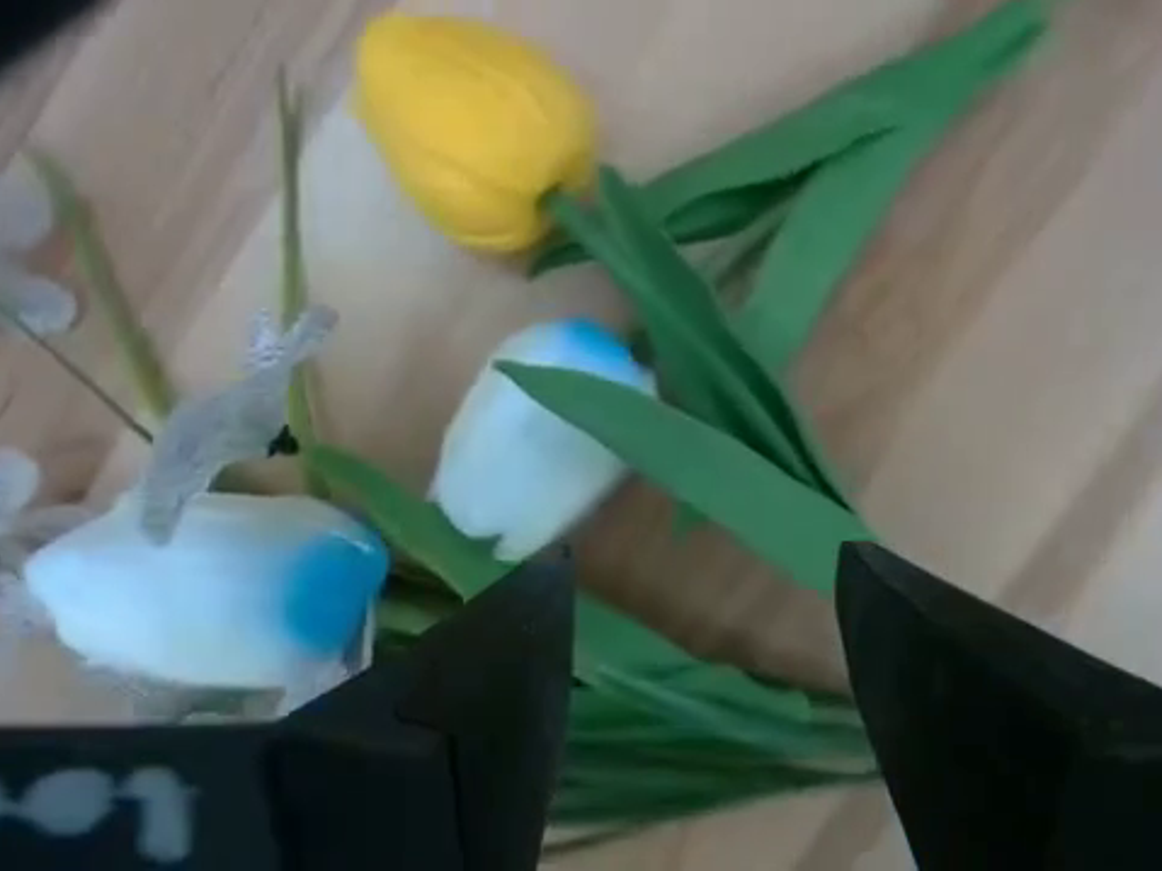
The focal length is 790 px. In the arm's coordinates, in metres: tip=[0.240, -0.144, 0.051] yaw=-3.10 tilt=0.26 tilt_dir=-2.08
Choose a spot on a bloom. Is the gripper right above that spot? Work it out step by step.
Bloom: at (527, 471)
Where the gripper would land: (652, 494)
Error right in the image ≈ -0.026 m
Error up in the image ≈ 0.012 m
Image right, in the arm's axes = (cos(yaw), sin(yaw)) = (cos(-3.10), sin(-3.10)) = (-0.999, -0.042)
Image up, in the arm's axes = (-sin(yaw), cos(yaw)) = (0.042, -0.999)
Move = error right × image right + error up × image up = -0.026 × (-0.999, -0.042) + 0.012 × (0.042, -0.999) = (0.026, -0.011) m
Target = tip + move = (0.240, -0.144) + (0.026, -0.011) = (0.266, -0.155) m
Length of the move = √(0.026² + (-0.011)²) = 0.028 m
Lined up (within 0.02 m)? 0.028 ≥ 0.02, so no
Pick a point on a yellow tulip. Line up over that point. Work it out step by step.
Yellow tulip: at (474, 110)
Where the gripper would land: (652, 494)
Error right in the image ≈ -0.033 m
Error up in the image ≈ 0.070 m
Image right, in the arm's axes = (cos(yaw), sin(yaw)) = (cos(-3.10), sin(-3.10)) = (-0.999, -0.042)
Image up, in the arm's axes = (-sin(yaw), cos(yaw)) = (0.042, -0.999)
Move = error right × image right + error up × image up = -0.033 × (-0.999, -0.042) + 0.070 × (0.042, -0.999) = (0.036, -0.069) m
Target = tip + move = (0.240, -0.144) + (0.036, -0.069) = (0.276, -0.213) m
Length of the move = √(0.036² + (-0.069)²) = 0.078 m
Lined up already (within 0.02 m)? 0.078 ≥ 0.02, so no
